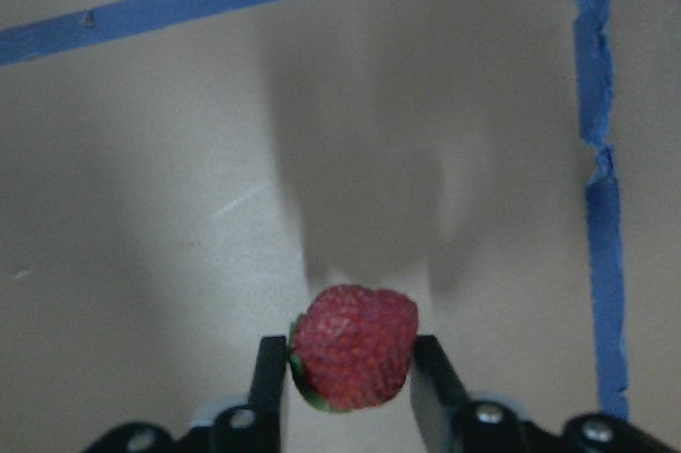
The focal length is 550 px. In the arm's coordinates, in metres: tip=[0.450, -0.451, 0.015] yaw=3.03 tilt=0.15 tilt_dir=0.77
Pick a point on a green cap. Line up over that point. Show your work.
Green cap: at (308, 389)
Going straight down, the gripper lands at: (348, 369)
Gap right in the image ≈ -0.011 m
Gap up in the image ≈ 0.005 m, after correcting for the viewing angle (in raw pixels, the point is below the landing spot)
Image right, in the arm's axes = (cos(yaw), sin(yaw)) = (cos(3.03), sin(3.03)) = (-0.994, 0.111)
Image up, in the arm's axes = (-sin(yaw), cos(yaw)) = (-0.111, -0.994)
Move = gap right · image right + gap up · image up = -0.011 · (-0.994, 0.111) + 0.005 · (-0.111, -0.994) = (0.010, -0.006) m
Goal = tip + move = (0.450, -0.451) + (0.010, -0.006) = (0.460, -0.457) m
Distance to move = √(0.010² + (-0.006)²) = 0.012 m
Lined up before the move (within 0.02 m)? 0.012 < 0.02, so yes
